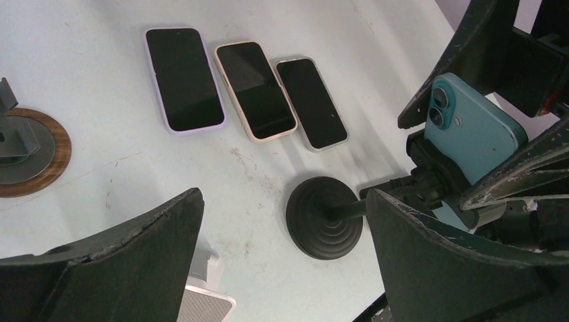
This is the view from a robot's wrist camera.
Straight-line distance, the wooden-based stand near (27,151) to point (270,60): thirty-two centimetres.
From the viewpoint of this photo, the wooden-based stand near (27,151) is twenty-four centimetres away.
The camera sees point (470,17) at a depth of nineteen centimetres.
